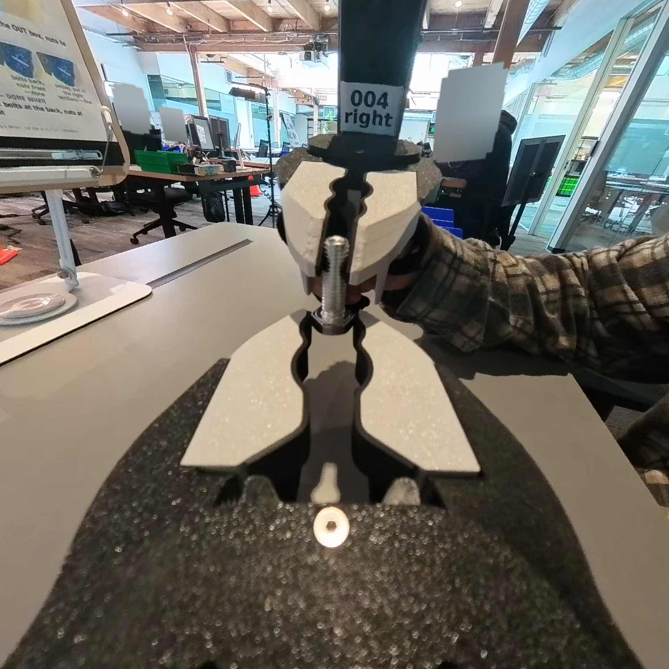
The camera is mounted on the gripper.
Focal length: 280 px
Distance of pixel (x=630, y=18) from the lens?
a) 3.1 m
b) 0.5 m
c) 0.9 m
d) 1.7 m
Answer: a
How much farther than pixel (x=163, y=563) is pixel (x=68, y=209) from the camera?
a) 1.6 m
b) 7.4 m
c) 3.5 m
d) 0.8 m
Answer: c
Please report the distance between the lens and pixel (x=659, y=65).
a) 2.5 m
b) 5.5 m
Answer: a
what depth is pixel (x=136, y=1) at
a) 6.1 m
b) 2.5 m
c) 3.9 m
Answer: c
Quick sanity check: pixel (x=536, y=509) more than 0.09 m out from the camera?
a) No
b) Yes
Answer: a
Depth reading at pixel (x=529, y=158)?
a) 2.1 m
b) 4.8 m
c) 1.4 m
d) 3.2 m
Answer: c
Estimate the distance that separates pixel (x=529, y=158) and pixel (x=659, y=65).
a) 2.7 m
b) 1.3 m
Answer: a
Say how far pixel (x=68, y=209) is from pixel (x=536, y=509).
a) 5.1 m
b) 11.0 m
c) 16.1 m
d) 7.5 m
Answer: a
